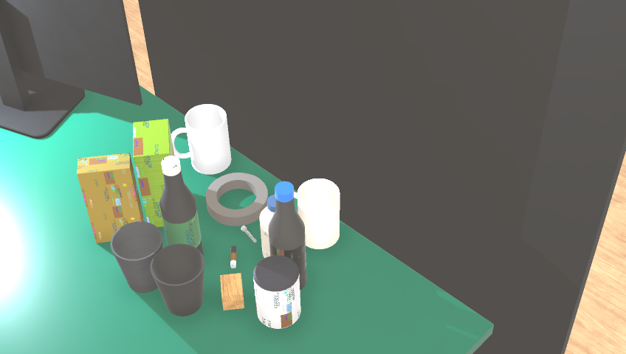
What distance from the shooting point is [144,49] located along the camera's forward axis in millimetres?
3370

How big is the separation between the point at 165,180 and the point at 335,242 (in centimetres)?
34.2

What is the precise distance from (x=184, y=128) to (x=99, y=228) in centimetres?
24.9

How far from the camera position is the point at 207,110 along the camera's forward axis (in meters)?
1.803

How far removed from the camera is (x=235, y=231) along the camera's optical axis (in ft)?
5.631

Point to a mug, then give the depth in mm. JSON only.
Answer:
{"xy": [319, 218], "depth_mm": 1624}

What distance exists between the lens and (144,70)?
3286 mm

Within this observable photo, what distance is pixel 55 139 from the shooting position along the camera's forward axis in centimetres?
190.1

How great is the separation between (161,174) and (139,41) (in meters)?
1.874

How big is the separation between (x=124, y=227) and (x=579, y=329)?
54.92 inches

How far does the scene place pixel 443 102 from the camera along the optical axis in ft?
6.044

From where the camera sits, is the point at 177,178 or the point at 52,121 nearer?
the point at 177,178

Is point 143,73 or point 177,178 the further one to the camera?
point 143,73

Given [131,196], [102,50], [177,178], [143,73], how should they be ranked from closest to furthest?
[177,178] → [131,196] → [102,50] → [143,73]

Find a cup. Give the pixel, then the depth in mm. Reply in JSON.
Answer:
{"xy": [179, 271], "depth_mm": 1598}

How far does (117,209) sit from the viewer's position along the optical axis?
164.8cm

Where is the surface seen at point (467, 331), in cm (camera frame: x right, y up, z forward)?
(25.6, -25.6, 155.1)

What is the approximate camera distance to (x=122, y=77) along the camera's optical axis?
5.856 feet

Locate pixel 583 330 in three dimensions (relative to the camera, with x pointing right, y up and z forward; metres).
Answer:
(0.716, -0.405, 2.481)
